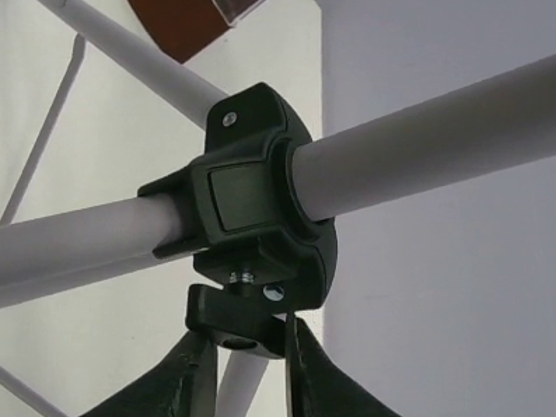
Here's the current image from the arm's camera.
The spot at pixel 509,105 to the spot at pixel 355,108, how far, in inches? 25.2 in.
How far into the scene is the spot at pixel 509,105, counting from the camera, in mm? 105 mm.
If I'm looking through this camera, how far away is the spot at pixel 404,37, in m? 0.737 m.
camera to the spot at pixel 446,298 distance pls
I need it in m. 0.559 m.
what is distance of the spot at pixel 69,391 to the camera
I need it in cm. 33.2 cm.
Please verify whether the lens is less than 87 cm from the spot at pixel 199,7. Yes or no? Yes.
